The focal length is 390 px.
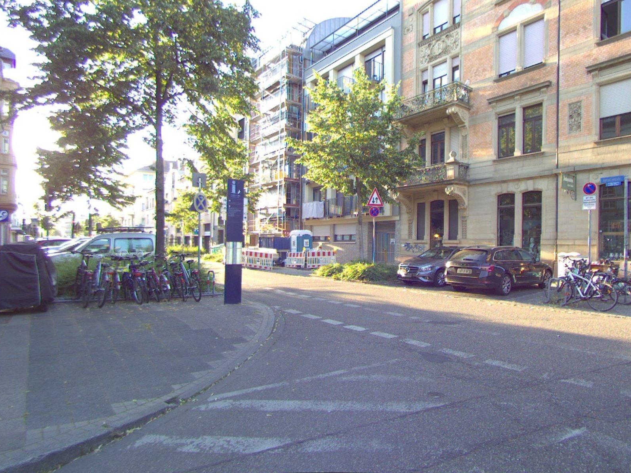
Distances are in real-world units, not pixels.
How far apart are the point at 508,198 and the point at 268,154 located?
19.2 meters

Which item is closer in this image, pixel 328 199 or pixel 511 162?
pixel 511 162

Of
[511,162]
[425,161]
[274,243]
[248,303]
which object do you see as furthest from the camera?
[274,243]

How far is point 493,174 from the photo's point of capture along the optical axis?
59.8 ft

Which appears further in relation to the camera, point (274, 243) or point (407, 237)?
point (274, 243)

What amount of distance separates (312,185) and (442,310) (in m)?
23.5

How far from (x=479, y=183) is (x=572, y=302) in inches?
399

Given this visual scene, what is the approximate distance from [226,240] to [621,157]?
1451cm

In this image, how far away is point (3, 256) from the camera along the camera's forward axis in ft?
23.0

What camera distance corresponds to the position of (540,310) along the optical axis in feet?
28.7

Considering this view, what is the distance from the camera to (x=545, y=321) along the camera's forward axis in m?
7.47

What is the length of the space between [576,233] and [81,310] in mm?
16908

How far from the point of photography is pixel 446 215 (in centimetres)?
2067

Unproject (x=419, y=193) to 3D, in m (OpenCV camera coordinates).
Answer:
(5.95, -2.39, 22.07)

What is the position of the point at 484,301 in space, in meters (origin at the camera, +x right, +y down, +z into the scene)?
(4.55, 1.67, 10.24)

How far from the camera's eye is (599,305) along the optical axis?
9395 millimetres

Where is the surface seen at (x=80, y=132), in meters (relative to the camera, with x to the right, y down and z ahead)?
(-6.45, -2.76, 11.01)

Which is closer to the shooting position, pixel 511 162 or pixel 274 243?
pixel 511 162

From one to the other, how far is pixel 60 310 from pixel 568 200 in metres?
17.3

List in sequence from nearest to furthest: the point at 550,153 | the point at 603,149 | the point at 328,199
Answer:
the point at 603,149
the point at 550,153
the point at 328,199

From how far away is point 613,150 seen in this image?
1425 centimetres

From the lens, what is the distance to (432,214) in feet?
81.6

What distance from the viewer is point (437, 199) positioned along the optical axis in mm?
25177
